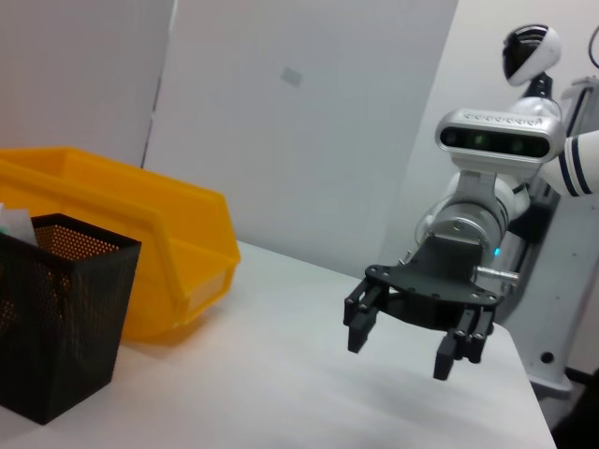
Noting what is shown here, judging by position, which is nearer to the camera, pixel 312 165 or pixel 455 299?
pixel 455 299

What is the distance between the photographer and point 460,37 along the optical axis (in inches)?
73.42

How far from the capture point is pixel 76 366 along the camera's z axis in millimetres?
358

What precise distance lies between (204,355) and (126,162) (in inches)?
17.51

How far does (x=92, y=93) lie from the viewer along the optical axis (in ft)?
2.333

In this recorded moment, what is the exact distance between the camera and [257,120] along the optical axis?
0.851 metres

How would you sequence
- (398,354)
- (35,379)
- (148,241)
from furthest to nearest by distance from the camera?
(398,354) → (148,241) → (35,379)

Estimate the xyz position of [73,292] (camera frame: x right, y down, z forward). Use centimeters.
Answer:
(-12.8, 3.8, 33.5)

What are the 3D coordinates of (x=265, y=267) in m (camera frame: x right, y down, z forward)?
(-0.038, 0.056, 0.783)

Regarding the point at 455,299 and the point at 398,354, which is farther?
the point at 398,354

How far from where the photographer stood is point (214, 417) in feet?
1.342

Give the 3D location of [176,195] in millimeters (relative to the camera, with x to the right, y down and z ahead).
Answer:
(-118, -32, 575)

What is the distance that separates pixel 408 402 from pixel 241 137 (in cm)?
49.2

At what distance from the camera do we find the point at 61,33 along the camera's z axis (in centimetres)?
62.3

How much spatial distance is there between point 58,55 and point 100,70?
3.44 inches

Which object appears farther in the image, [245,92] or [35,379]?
[245,92]

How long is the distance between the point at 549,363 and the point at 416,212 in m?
0.654

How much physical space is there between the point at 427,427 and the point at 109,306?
10.86 inches

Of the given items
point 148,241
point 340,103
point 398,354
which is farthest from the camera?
point 340,103

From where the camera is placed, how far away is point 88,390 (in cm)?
38.8

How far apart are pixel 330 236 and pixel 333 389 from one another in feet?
1.296

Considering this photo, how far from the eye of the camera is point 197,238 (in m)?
0.580

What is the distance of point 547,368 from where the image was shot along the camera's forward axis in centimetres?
183.5
